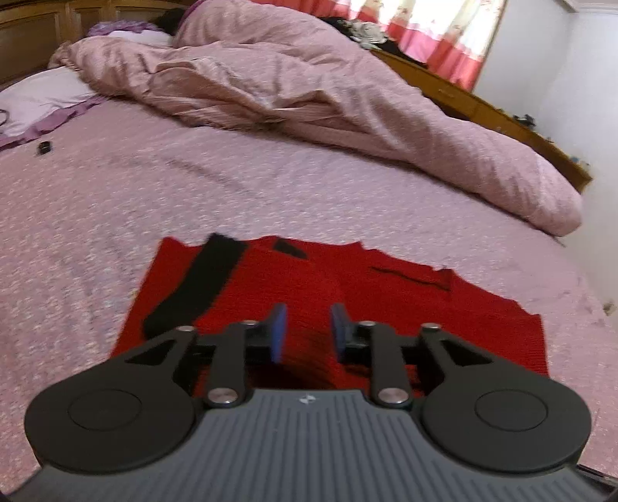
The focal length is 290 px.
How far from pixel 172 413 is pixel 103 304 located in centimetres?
22.3

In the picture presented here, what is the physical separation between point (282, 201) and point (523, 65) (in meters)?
2.951

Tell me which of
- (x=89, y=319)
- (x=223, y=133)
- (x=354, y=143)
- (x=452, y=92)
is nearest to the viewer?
(x=89, y=319)

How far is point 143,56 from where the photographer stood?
56.3cm

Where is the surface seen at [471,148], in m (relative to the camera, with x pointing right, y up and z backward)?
(0.408, 0.235, -0.611)

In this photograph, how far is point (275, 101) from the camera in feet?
1.843

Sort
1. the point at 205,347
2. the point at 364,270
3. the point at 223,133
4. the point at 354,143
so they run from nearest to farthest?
the point at 205,347, the point at 364,270, the point at 223,133, the point at 354,143

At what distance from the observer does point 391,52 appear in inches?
76.08

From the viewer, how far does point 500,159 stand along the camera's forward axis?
637mm

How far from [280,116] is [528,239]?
27.66 inches

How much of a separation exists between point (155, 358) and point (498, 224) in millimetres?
744

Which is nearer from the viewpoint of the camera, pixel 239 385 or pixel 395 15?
pixel 239 385

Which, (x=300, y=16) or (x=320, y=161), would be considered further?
(x=300, y=16)

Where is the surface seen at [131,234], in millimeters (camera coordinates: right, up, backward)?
(-200, 10, -282)

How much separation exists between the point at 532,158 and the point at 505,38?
218.6 centimetres

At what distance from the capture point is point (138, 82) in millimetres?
566

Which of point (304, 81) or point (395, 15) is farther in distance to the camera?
point (395, 15)

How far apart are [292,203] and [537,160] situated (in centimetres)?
91.7

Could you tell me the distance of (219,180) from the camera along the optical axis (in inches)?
16.30

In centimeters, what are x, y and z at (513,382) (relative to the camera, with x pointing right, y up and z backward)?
(5.4, -3.7, -5.5)

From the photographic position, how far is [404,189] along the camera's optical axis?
575 mm

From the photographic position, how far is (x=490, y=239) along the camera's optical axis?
53.2 cm

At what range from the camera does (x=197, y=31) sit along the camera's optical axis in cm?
85.6
